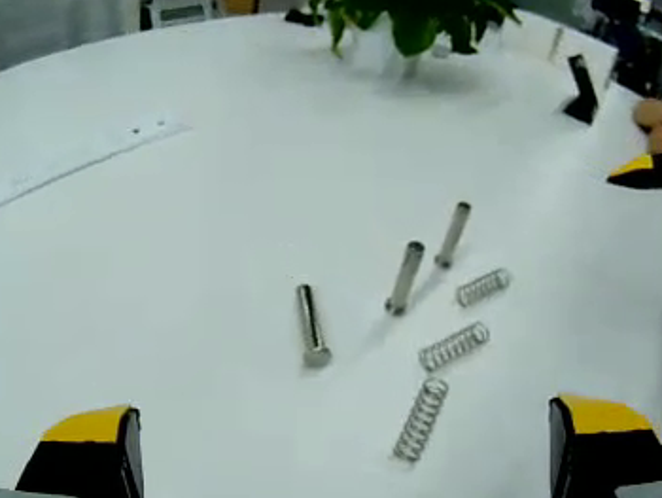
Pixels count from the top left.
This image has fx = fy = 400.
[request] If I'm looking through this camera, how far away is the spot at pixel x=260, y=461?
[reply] ~19.2 cm
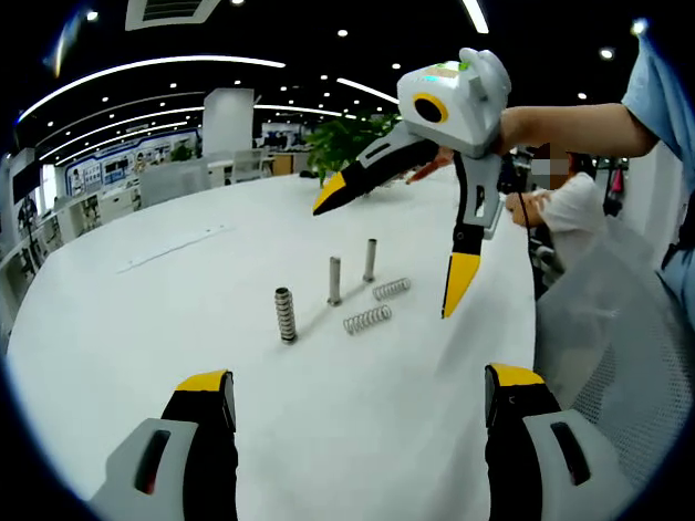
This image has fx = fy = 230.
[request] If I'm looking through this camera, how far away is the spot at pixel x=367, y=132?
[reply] ~60.5 cm
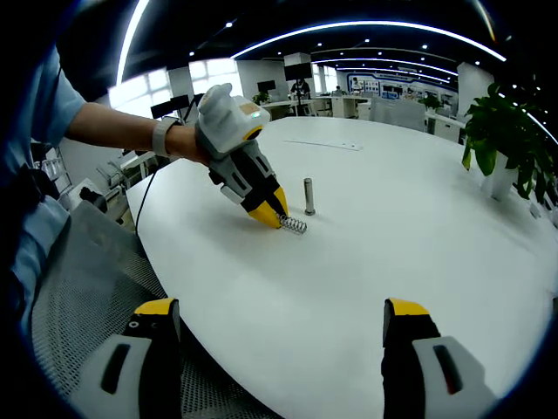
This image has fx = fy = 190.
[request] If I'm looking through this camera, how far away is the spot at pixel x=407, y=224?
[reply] ~23.7 cm
